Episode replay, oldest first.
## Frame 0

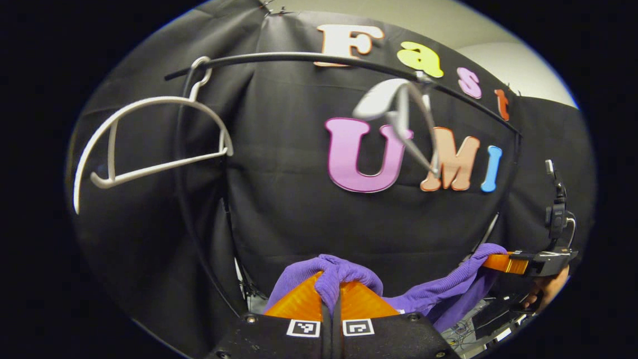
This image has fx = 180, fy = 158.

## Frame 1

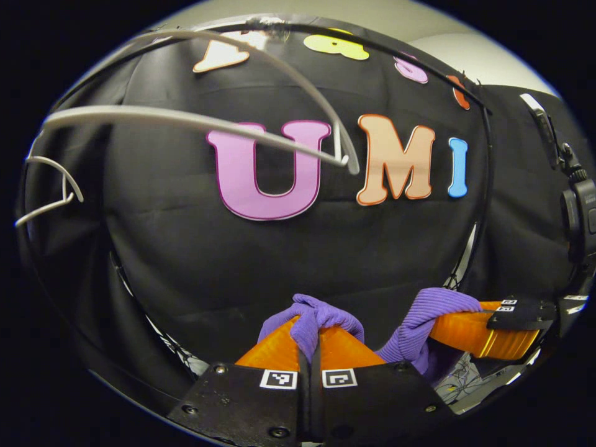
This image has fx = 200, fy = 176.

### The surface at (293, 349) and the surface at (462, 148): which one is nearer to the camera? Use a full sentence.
Of the two, the surface at (293, 349) and the surface at (462, 148), the one nearest the camera is the surface at (293, 349).

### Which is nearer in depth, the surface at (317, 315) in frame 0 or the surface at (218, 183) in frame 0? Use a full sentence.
Between the surface at (317, 315) in frame 0 and the surface at (218, 183) in frame 0, the one more in the foreground is the surface at (317, 315) in frame 0.

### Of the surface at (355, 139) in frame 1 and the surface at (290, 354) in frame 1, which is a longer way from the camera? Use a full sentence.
Measured from the camera, the farther of the surface at (355, 139) in frame 1 and the surface at (290, 354) in frame 1 is the surface at (355, 139) in frame 1.

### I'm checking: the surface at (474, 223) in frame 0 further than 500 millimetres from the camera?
yes

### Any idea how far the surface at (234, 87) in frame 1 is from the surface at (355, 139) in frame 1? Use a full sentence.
The actual distance between the surface at (234, 87) in frame 1 and the surface at (355, 139) in frame 1 is close to 360 millimetres.

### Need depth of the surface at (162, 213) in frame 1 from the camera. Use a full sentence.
The surface at (162, 213) in frame 1 appears at a camera distance of 416 millimetres.

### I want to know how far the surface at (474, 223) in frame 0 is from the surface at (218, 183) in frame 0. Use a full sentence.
The Euclidean distance from the surface at (474, 223) in frame 0 to the surface at (218, 183) in frame 0 measures 1165 millimetres.

